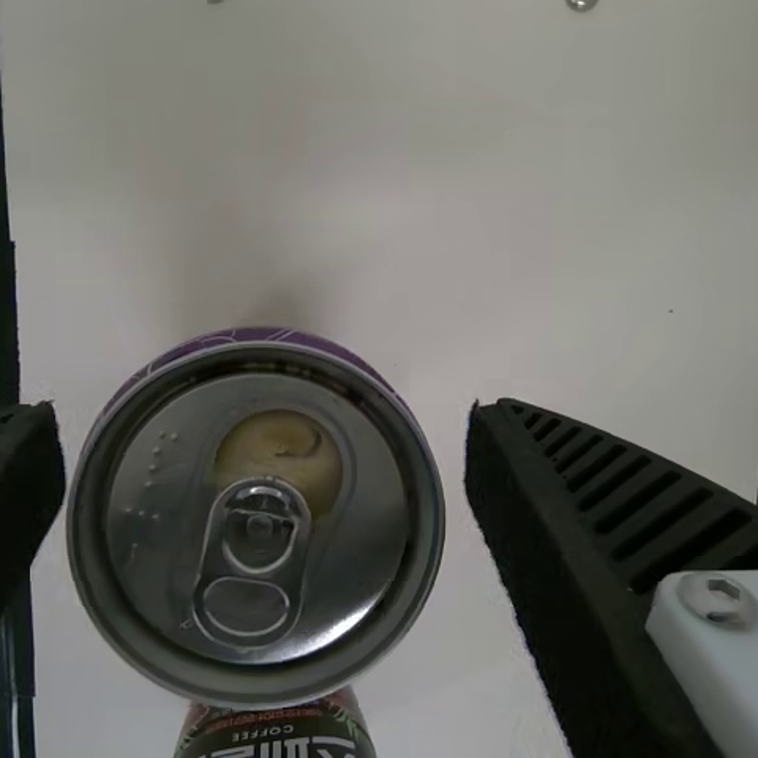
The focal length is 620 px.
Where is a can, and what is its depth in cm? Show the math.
Location: (256, 517)
Edges: (101, 630), (406, 407)
Apparent span = sqrt((406 - 101)^2 + (630 - 407)^2) = 378 px
True span: about 5.5 cm
Distance = focal length * true span / apparent span = 620 * 5.5 / 378 = 9.0 cm
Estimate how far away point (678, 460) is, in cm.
25.4
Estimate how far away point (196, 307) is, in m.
0.235
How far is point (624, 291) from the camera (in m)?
0.246
